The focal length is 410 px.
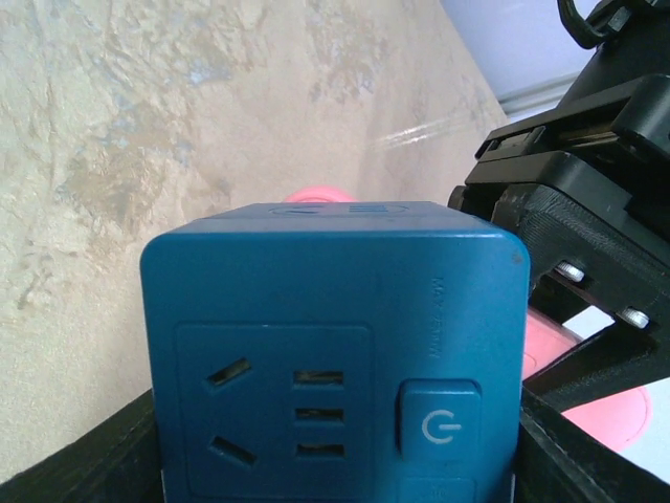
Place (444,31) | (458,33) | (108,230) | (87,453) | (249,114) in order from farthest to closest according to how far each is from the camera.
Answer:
(458,33) → (444,31) → (249,114) → (108,230) → (87,453)

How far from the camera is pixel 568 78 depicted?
2.049 feet

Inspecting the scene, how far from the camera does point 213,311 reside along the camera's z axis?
0.066 metres

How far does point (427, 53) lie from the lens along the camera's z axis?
472 mm

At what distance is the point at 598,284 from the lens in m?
0.099

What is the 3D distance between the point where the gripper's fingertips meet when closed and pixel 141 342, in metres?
0.144

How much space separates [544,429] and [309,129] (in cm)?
27.4

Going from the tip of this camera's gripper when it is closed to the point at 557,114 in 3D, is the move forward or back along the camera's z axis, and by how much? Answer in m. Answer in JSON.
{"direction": "forward", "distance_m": 0.023}

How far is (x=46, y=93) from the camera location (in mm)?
180

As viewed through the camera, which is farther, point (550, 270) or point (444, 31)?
point (444, 31)

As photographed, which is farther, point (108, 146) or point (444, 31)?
point (444, 31)

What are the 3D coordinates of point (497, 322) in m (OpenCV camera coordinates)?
(0.026, 0.012, 0.065)

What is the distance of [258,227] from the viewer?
0.227ft

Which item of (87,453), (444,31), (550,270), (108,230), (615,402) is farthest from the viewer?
(444,31)

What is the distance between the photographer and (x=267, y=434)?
0.229 ft

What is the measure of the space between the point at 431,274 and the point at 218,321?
0.035 meters

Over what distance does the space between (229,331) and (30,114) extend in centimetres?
17.3

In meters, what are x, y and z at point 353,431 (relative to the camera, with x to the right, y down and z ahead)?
(0.003, 0.030, 0.069)

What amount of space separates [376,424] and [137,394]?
0.564ft

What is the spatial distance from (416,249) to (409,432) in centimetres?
3.0

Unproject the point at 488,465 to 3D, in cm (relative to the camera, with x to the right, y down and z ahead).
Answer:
(2.6, 3.7, 7.0)

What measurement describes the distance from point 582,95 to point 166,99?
198 millimetres

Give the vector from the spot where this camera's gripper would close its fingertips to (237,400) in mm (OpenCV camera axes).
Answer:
(-17, -8, -27)

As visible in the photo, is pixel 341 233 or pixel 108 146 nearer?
pixel 341 233

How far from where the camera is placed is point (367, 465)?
67 mm

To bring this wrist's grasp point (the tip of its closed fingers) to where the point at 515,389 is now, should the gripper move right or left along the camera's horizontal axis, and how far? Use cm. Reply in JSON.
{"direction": "right", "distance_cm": 2.9}

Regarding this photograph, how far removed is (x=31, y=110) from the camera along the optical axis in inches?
6.91
